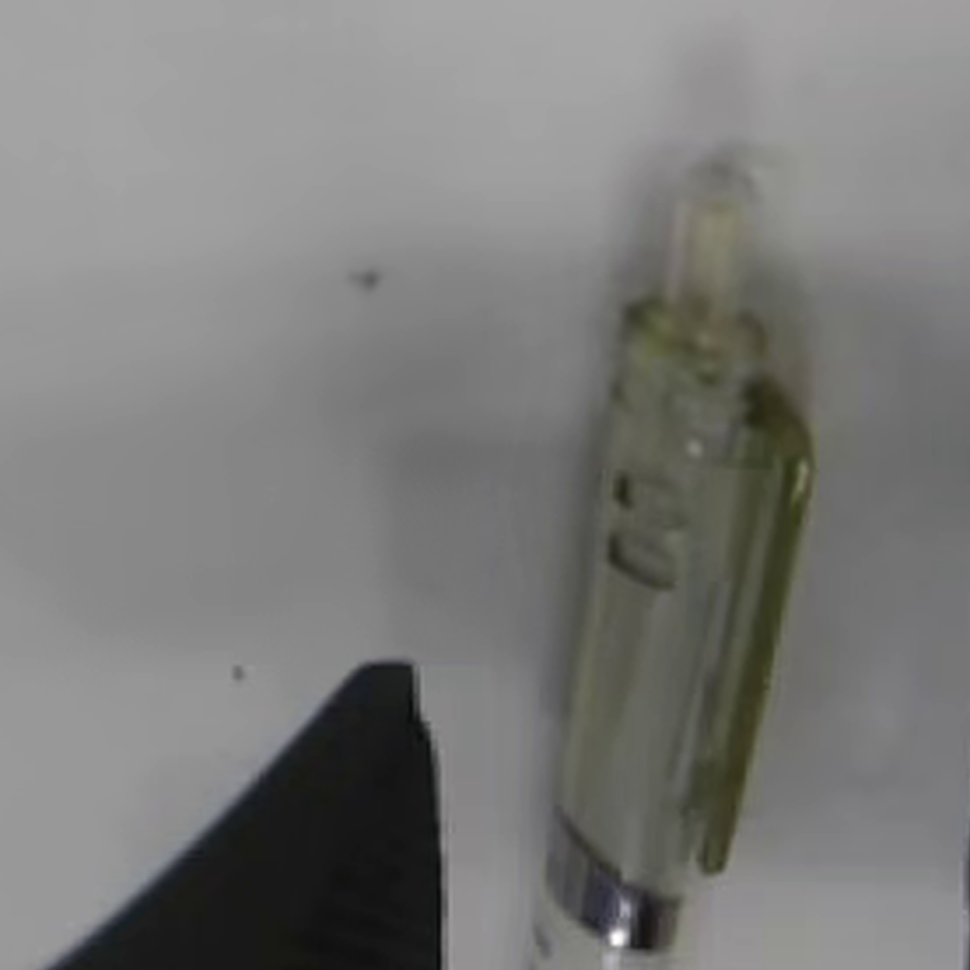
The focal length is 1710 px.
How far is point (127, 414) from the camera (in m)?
0.14
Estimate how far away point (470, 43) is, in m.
0.12
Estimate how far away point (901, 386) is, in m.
0.13
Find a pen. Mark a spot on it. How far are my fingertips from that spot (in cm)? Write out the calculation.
Where the fingertips would meet: pixel (697, 705), depth: about 12.1 cm
Pen: pixel (691, 523), depth: about 12.6 cm
Forward = object depth - fingertip depth = 12.6 - 12.1 = 0.5 cm
Right of the fingertips: about 0.0 cm
Down from the fingertips: about -1.2 cm
Straight-line distance = sqrt(forward^2 + right^2 + down^2) = sqrt(0.5^2 + 0.0^2 + (-1.2)^2) = 1.3 cm
